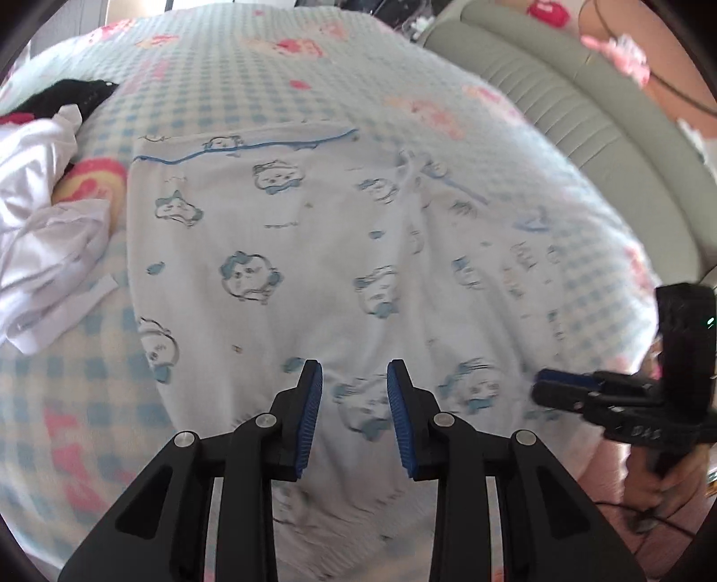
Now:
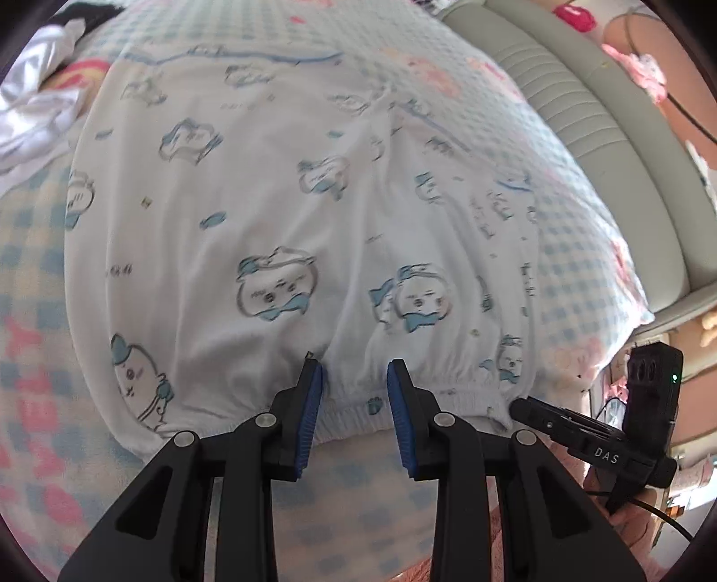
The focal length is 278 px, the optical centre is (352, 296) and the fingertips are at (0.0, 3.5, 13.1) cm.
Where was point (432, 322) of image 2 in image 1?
[489, 403]
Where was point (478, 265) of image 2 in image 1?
[514, 333]
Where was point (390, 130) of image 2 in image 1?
[422, 211]
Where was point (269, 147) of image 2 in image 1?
[323, 268]
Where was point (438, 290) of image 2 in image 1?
[491, 378]
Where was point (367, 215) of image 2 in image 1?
[423, 322]
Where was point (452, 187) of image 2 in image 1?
[482, 257]
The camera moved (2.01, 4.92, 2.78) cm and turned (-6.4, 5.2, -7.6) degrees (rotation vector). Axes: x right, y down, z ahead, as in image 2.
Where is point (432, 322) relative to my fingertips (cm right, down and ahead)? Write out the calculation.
Same point in image 1: (489, 403)
Lens distortion: too large to triangulate
Depth ≈ 15.0 cm
Right of the camera ≈ 4.5 cm
Down from the camera ≈ 1.4 cm
From the fingertips = (right, down, depth) − fingertips = (4.5, 1.4, 15.0) − (0.0, 3.5, 13.1) = (4.5, -2.1, 1.9) cm
Would closing now pinch that exact spot? no
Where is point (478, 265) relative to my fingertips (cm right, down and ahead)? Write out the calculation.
Same point in image 1: (514, 333)
Lens distortion: too large to triangulate
Depth ≈ 19.6 cm
Right of the camera ≈ 9.6 cm
Down from the camera ≈ -2.4 cm
From the fingertips = (right, down, depth) − fingertips = (9.6, -2.4, 19.6) − (0.0, 3.5, 13.1) = (9.6, -5.9, 6.5) cm
Would closing now pinch that exact spot? no
